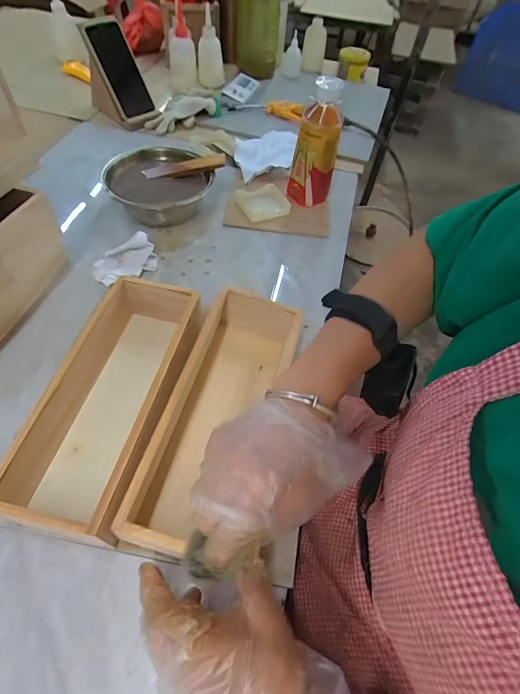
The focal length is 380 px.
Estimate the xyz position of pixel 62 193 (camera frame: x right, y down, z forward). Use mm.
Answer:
(-366, -285, 697)

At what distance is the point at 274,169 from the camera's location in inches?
28.43

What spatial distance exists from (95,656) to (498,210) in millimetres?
464

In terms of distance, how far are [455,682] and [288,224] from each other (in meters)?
0.589

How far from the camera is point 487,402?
0.230 meters

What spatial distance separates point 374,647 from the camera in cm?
32.2

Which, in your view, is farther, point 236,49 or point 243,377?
point 236,49

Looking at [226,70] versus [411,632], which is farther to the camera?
[226,70]

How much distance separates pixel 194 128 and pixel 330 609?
35.05 inches

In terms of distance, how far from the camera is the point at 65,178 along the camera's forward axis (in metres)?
0.711

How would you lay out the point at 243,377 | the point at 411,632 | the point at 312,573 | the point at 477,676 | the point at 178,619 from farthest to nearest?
the point at 243,377, the point at 312,573, the point at 178,619, the point at 411,632, the point at 477,676

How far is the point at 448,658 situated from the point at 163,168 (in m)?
0.695

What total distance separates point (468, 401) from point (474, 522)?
7.6 cm

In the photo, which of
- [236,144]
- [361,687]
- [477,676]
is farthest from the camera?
[236,144]

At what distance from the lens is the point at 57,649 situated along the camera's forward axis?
11.99 inches

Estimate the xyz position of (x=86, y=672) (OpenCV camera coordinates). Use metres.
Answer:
(-0.137, 0.256, 0.297)

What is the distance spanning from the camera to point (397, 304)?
355 millimetres

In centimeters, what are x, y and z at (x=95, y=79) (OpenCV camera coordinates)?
(-35.6, -58.0, 81.1)

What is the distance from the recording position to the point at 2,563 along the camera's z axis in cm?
33.7

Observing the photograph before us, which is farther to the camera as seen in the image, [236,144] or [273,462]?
[236,144]

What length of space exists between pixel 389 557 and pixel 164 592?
16.3 centimetres

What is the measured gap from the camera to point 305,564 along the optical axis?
1.286 ft

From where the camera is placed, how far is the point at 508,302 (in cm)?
24.9
